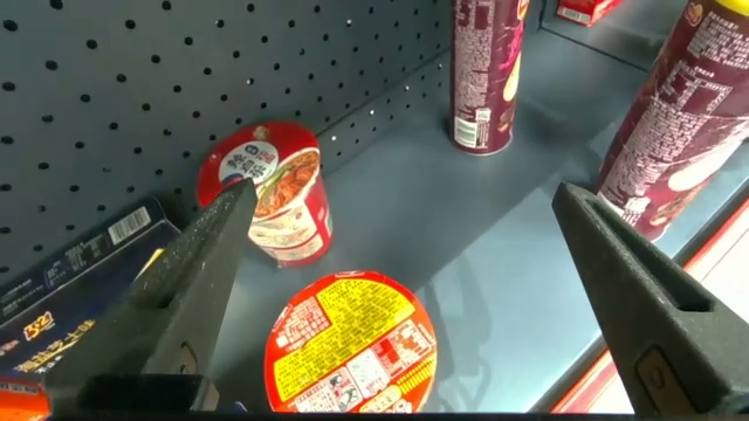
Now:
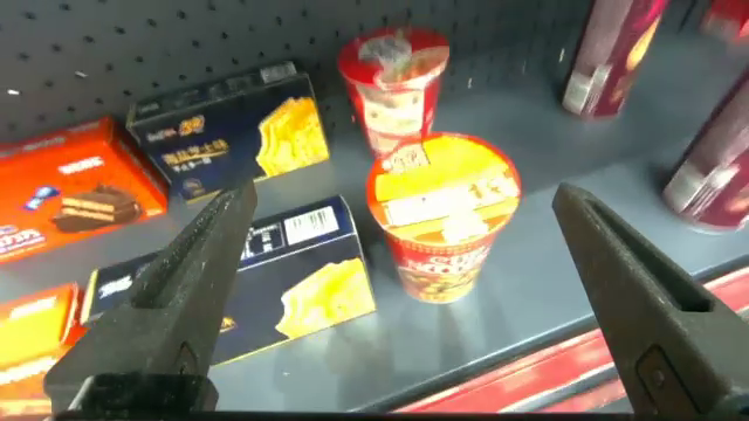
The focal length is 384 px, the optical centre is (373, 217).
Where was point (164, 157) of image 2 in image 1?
[17, 368]
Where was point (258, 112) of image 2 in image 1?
[119, 281]
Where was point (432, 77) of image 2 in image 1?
[308, 188]
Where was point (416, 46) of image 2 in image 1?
[281, 148]
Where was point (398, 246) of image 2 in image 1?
out of view
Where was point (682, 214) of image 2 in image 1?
hidden
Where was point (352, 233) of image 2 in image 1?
out of view
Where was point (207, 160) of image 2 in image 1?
hidden
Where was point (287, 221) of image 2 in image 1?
out of view
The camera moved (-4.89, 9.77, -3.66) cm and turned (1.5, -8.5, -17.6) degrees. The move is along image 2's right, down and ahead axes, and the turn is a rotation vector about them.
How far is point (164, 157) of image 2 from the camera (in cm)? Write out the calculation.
Same point in image 1: (17, 368)
Lens distortion: small
Without the rotation = (17, 368) rotated by (-1.5, 8.5, 17.6) degrees = (83, 267)
Parallax in y = 267 − 157 = 110 px
Pixels from centre = 267 − 217 = 50 px
Depth = (focal length × move down − pixels from centre × move ahead) ÷ parallax = (384 × 9.77 − 50 × (-3.66)) ÷ 110 = (3751.68 − (-183)) ÷ 110 = 3934.68 ÷ 110 = 35.8 cm
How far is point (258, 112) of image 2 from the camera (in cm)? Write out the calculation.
Same point in image 1: (119, 281)
Lens distortion: small
Without the rotation = (119, 281) rotated by (-1.5, 8.5, 17.6) degrees = (185, 220)
Parallax in y = 220 − 112 = 108 px
Pixels from centre = 220 − 217 = 3 px
Depth = (focal length × move down − pixels from centre × move ahead) ÷ parallax = (384 × 9.77 − 3 × (-3.66)) ÷ 108 = (3751.68 − (-10.98)) ÷ 108 = 3762.66 ÷ 108 = 34.8 cm
